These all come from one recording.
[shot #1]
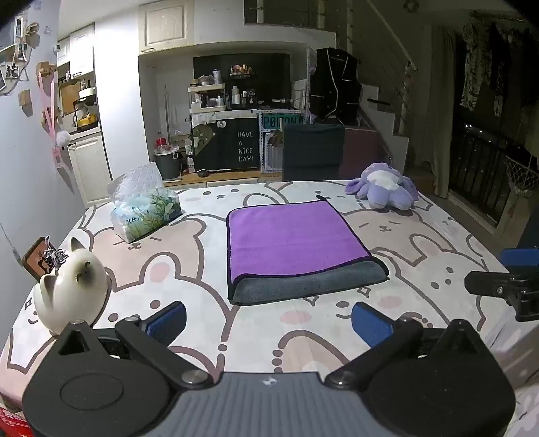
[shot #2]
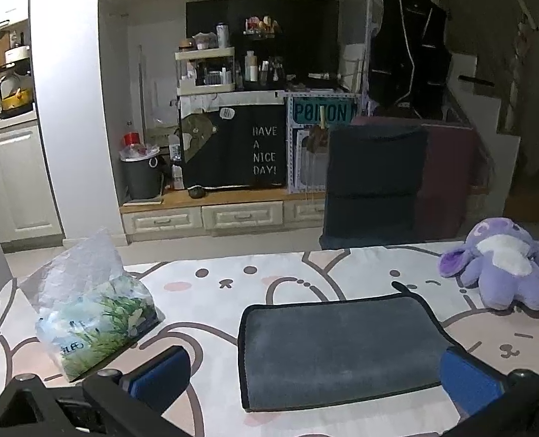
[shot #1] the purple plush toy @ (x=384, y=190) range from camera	66.1cm.
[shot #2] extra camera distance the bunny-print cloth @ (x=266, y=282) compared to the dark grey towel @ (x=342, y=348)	16.3cm.
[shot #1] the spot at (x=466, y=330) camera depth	6.9cm.
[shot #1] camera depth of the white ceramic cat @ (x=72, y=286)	31.8cm.
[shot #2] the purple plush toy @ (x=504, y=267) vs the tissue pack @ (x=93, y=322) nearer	The tissue pack.
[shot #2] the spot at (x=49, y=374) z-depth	45.9cm.
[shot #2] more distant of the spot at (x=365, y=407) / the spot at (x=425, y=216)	The spot at (x=425, y=216).
